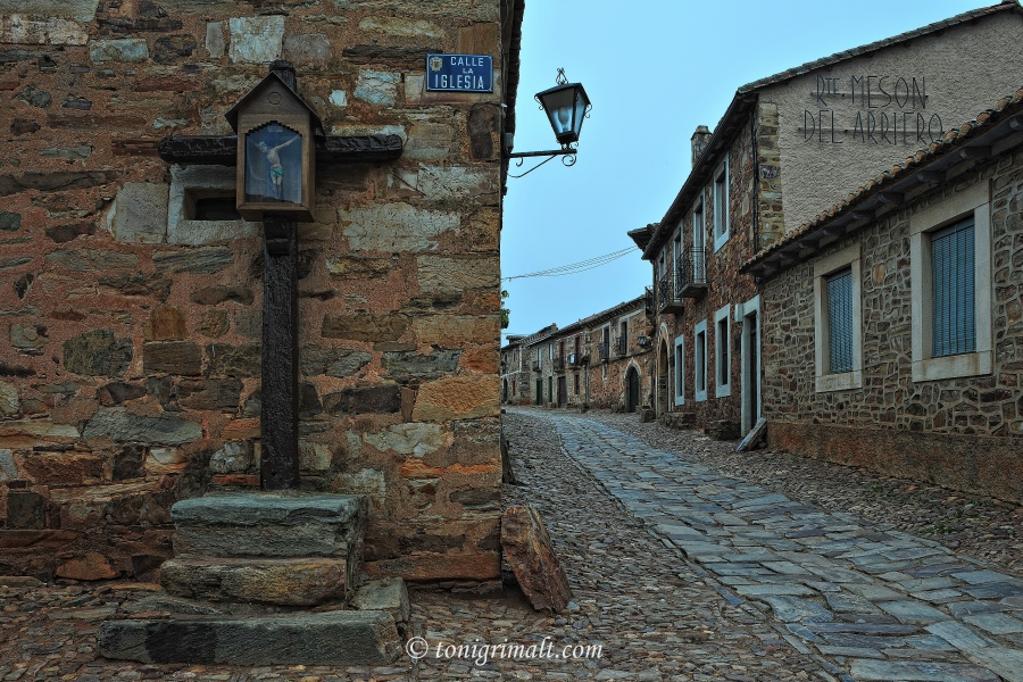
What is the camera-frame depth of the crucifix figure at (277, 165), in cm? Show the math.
Opposite edges: (297, 135), (280, 200)
Physical size parallel to the image plane ~ 30.5 cm
Size in the image = sqrt((297 - 280)**2 + (200 - 135)**2) = 67 px
Focal length ~ 790 px
Distance = focal length * physical size / size in the image = 790 * 30.5 / 67 = 359.6 cm
